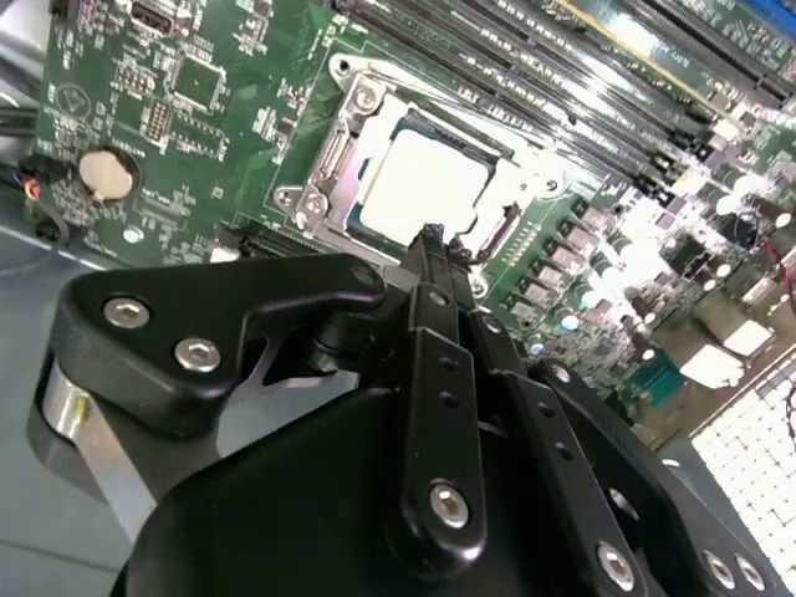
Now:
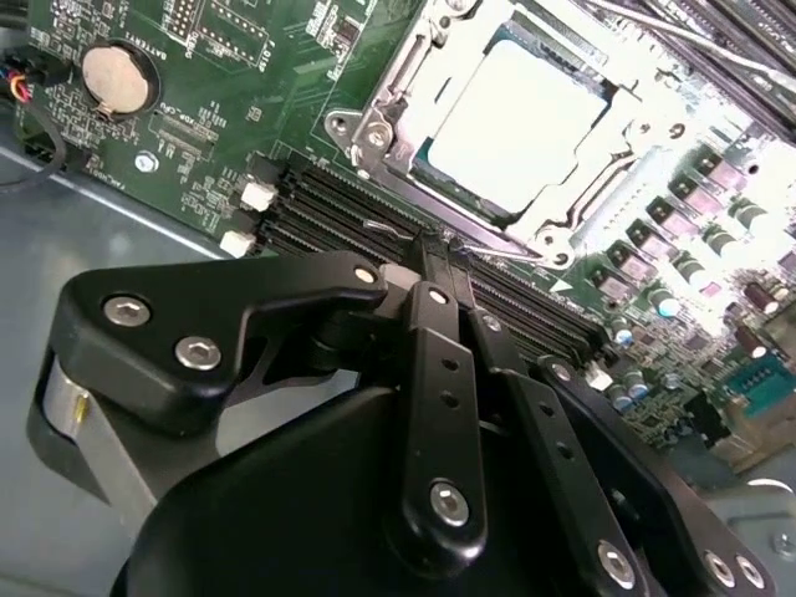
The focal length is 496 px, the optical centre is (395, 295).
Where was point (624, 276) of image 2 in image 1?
[531, 300]
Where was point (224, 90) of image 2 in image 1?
[192, 176]
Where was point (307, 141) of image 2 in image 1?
[261, 210]
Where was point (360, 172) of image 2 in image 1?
[305, 232]
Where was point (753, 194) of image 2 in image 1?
[622, 229]
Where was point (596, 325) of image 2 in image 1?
[516, 341]
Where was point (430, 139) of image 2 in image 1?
[360, 205]
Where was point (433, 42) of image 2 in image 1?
[351, 133]
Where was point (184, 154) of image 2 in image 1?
[163, 226]
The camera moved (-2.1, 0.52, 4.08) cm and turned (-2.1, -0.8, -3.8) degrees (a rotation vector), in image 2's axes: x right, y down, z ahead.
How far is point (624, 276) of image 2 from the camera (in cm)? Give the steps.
Same point in image 1: (531, 300)
Lens distortion: small
Corrected for the turn = (531, 300) rotated by (2.1, 0.8, 3.8) degrees = (538, 291)
Parallax in x = 538 - 624 = -86 px
Pixels from centre = 538 - 395 = 143 px
Depth = (focal length · move right - pixels from centre · move ahead) / parallax = (496 · (-2.1) - 143 · 4.08) / (-86) = (-1041.6 - 583.44) / (-86) = -1625.04 / (-86) = 18.9 cm
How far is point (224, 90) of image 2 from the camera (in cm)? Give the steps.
Same point in image 1: (192, 176)
Lens distortion: small
Corrected for the turn = (192, 176) rotated by (2.1, 0.8, 3.8) degrees = (207, 144)
Parallax in y = 144 - 90 = 54 px
Pixels from centre = 144 - 295 = -151 px
Depth = (focal length · move down - pixels from centre · move ahead) / parallax = (496 · 0.52 - (-151) · 4.08) / 54 = (257.92 - (-616.08)) / 54 = 874 / 54 = 16.2 cm
